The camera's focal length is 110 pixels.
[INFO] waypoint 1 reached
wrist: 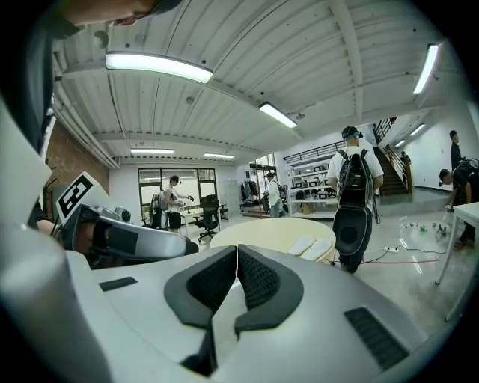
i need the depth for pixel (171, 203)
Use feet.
That's 7.0ft.

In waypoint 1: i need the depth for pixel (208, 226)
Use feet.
Roughly 8.5ft.

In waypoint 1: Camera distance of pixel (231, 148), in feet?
Its depth is about 12.7ft.

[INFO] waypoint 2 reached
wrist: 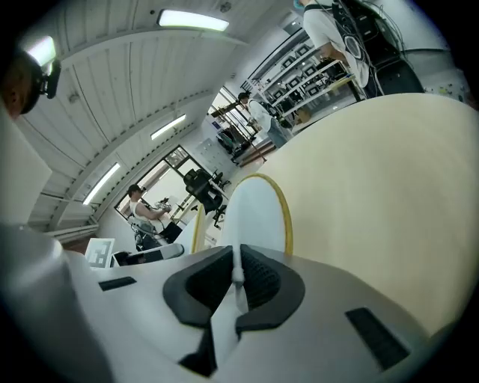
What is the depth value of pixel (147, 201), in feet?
Estimated at 11.3ft.

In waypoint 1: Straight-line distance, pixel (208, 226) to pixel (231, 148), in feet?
About 8.9ft.

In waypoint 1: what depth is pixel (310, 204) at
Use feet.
It's 10.0ft away.

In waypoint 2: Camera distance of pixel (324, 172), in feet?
Depth: 0.9ft.

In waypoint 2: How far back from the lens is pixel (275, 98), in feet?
7.4ft or so.

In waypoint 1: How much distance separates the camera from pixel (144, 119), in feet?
Estimated at 5.9ft.

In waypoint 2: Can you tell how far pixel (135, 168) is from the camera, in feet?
9.9ft, roughly.

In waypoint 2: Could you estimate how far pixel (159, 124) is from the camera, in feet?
Depth: 8.1ft.

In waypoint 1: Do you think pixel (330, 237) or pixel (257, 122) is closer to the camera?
Pixel (330, 237) is closer.

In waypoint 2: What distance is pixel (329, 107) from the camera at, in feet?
It's 5.6ft away.

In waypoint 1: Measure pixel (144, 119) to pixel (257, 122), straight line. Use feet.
Estimated: 8.6ft.

